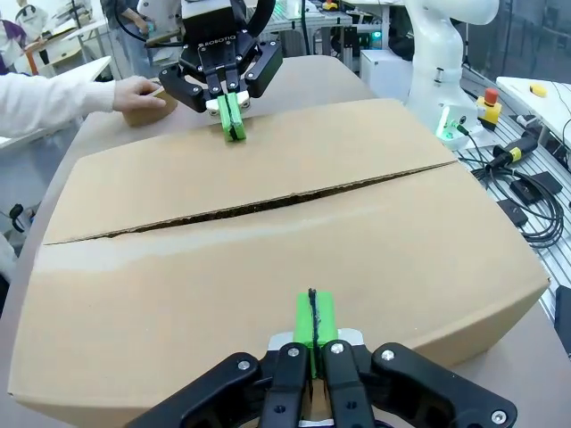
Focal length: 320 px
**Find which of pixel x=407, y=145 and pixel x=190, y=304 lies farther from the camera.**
pixel x=407, y=145

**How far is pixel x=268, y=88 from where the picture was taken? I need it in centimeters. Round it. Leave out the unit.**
60

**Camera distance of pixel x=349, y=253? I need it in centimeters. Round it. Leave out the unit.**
17

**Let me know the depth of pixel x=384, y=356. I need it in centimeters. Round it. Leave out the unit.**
9

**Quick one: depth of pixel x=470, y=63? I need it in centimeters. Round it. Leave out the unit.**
291

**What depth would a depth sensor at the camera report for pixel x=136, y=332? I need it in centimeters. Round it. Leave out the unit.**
15

